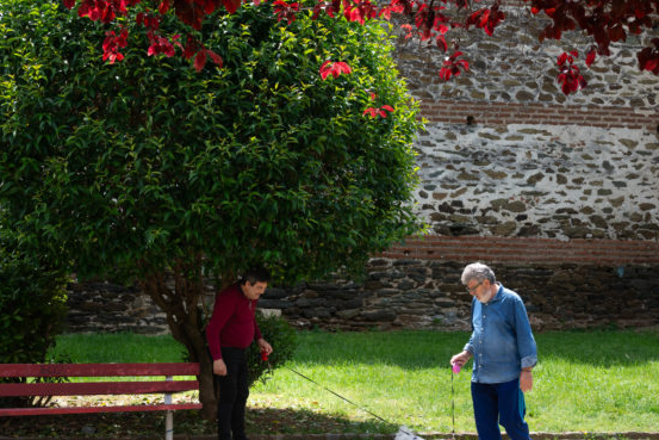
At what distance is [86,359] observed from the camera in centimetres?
1154

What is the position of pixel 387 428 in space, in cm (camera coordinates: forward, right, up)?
(833, 50, -178)

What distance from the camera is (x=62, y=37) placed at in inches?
305

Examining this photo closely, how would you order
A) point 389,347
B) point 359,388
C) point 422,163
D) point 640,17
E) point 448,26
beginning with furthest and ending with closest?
point 422,163
point 389,347
point 359,388
point 448,26
point 640,17

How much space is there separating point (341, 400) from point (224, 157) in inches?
136

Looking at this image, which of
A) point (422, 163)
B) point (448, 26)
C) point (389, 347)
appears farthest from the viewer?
point (422, 163)

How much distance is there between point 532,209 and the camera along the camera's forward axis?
52.7 ft

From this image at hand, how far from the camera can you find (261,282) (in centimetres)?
758

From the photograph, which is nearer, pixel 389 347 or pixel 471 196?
pixel 389 347

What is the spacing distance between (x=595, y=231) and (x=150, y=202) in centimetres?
1065

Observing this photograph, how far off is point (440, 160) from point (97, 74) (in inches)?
354

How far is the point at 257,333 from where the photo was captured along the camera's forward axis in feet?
27.2

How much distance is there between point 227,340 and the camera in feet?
25.3

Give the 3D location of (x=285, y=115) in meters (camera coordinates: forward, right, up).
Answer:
(7.72, -0.35, 0.85)

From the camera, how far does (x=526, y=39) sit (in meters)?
16.1

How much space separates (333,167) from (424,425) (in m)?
2.39

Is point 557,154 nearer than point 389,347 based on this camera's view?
No

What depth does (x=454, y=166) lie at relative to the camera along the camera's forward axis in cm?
1581

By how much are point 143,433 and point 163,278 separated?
1.31 meters

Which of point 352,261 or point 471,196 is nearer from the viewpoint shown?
point 352,261

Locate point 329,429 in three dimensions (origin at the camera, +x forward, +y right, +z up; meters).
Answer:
(8.34, 0.00, -1.79)

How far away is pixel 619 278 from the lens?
16.3 metres

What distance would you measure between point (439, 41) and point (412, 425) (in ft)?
10.9
